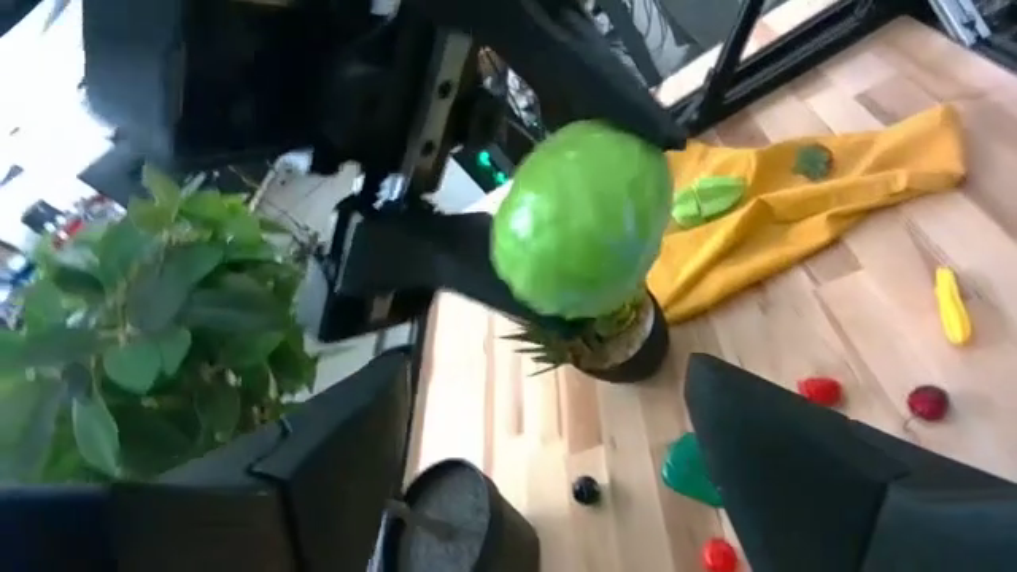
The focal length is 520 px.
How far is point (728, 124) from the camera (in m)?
0.661
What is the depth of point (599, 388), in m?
0.535
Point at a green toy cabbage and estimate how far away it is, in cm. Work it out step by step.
Location: (583, 213)
Edges: (541, 312), (623, 132)
Span in the image = √((623 − 541)² + (312 − 132)²) = 198 px
Real span ≈ 4.6 cm
Depth = focal length × real span ÷ span in the image = 520 × 4.6 ÷ 198 = 12.1 cm
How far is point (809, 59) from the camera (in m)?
0.621
